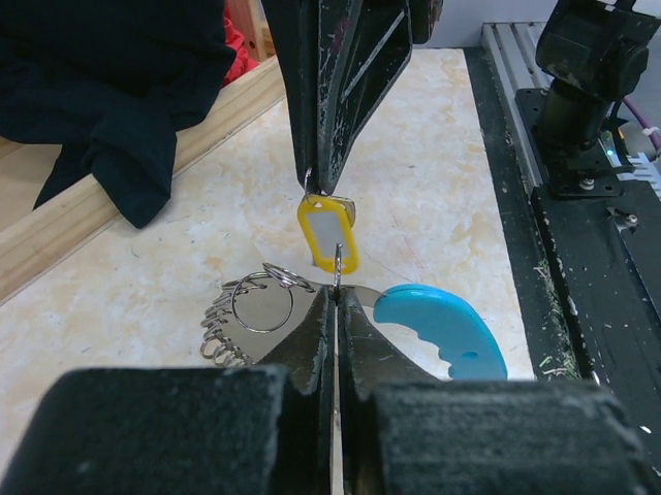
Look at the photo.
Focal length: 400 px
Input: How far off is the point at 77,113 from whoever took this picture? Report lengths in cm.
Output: 38.7 cm
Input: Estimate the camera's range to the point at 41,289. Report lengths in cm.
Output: 37.7 cm
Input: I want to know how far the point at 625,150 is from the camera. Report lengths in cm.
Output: 44.2 cm
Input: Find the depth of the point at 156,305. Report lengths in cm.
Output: 35.9 cm
